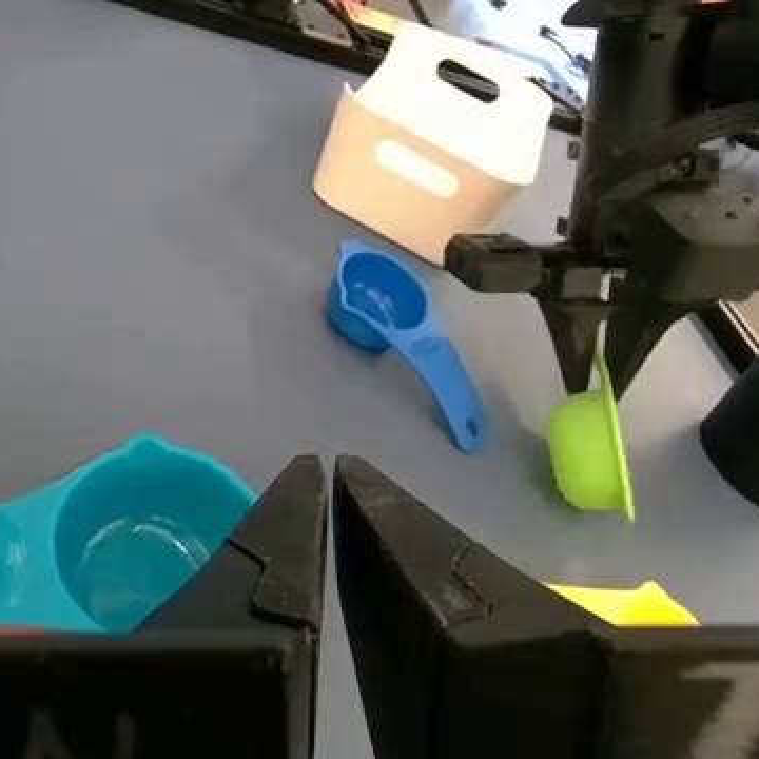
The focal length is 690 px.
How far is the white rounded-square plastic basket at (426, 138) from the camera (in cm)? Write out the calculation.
Physical size: about 12.8 cm
Opposite edges: (342, 91), (522, 189)
Apparent size = sqrt((522 - 342)^2 + (189 - 91)^2) = 205 px
Distance = focal length * physical size / apparent size = 690 * 12.8 / 205 = 43.1 cm
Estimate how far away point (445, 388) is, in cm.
37.9
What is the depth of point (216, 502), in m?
0.242
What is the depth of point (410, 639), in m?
0.067
